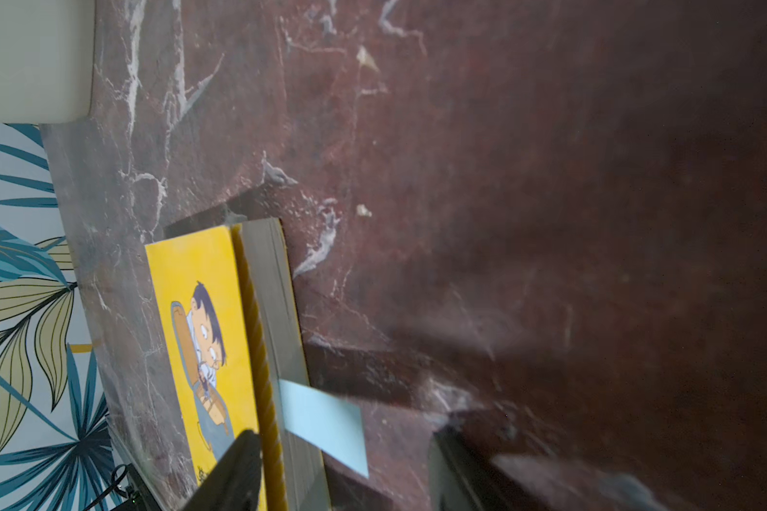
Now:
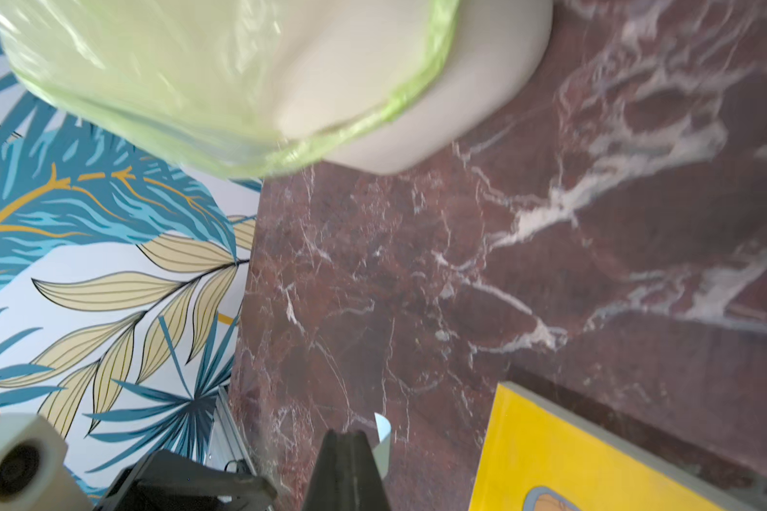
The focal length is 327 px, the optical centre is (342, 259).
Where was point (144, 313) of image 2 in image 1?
out of view
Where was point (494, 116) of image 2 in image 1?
[97, 25]
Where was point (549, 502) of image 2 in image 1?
[176, 312]
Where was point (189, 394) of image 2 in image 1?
[71, 438]
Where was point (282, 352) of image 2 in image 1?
[111, 343]
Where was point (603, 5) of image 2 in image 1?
out of view
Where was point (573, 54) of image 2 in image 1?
out of view
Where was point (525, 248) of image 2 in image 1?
[137, 126]
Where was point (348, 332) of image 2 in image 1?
[121, 286]
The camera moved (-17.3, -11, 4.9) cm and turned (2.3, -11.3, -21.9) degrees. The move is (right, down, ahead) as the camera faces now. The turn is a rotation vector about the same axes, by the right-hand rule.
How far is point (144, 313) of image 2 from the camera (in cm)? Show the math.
Match in image 1: out of view, so can't triangulate
Depth ≈ 63.4 cm
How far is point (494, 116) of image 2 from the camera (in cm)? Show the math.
Match in image 1: (97, 25)
Lens distortion: small, but non-square pixels can throw off triangulation
Depth ≈ 23.5 cm
